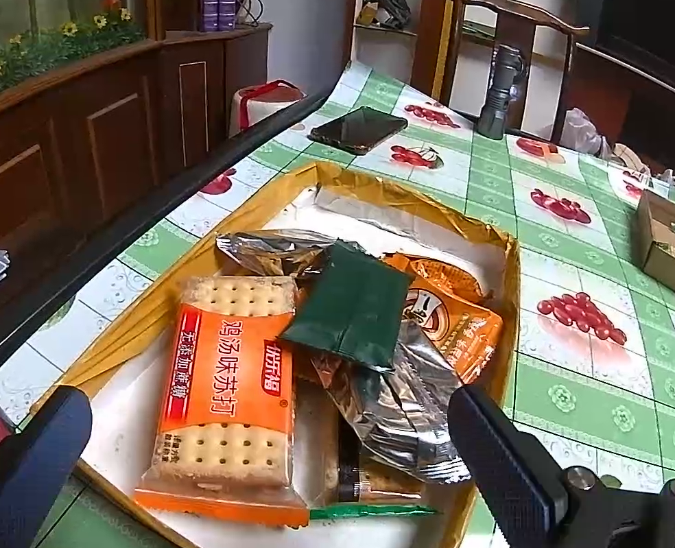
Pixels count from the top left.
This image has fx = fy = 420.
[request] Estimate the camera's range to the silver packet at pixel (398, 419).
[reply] About 0.167 meters
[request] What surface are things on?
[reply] They are on a table with a green and white fruit-patterned cloth.
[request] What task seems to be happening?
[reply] Picking snack packets from a box
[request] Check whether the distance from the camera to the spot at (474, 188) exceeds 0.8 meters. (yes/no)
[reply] No
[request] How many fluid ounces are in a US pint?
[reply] There are 16 US fluid ounces in a US pint.
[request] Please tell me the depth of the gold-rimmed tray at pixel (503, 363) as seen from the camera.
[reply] About 0.219 meters
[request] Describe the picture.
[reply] A gripper is held over an open box of packaged snacks, with a phone and a flashlight further back on the table.
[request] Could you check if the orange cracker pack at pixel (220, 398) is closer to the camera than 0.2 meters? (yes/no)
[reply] Yes
